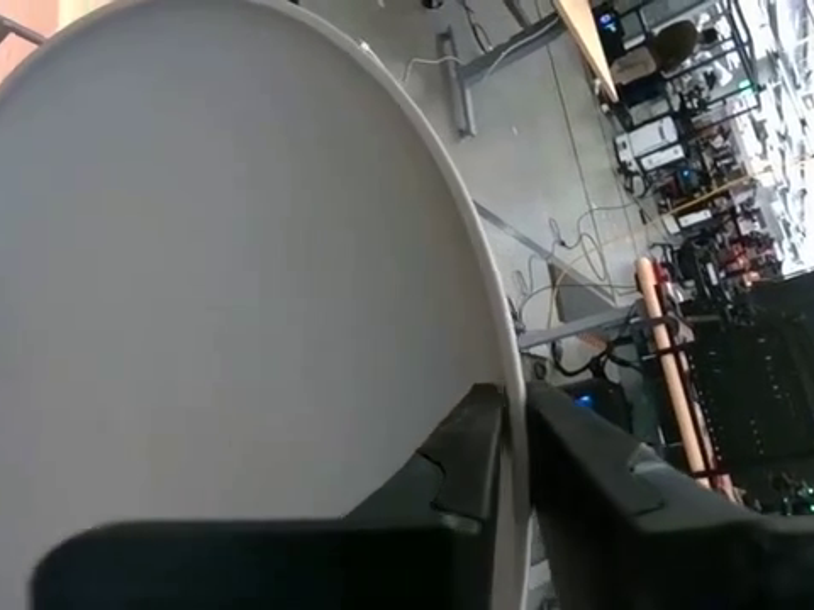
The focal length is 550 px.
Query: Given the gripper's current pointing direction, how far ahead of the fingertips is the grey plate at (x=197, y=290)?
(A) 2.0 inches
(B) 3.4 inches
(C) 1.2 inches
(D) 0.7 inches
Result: (A)
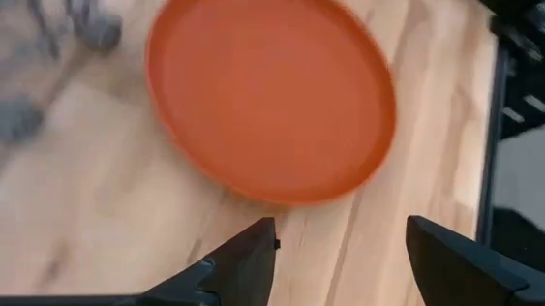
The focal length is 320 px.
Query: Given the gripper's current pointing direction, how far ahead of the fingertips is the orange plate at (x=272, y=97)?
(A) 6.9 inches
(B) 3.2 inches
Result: (A)
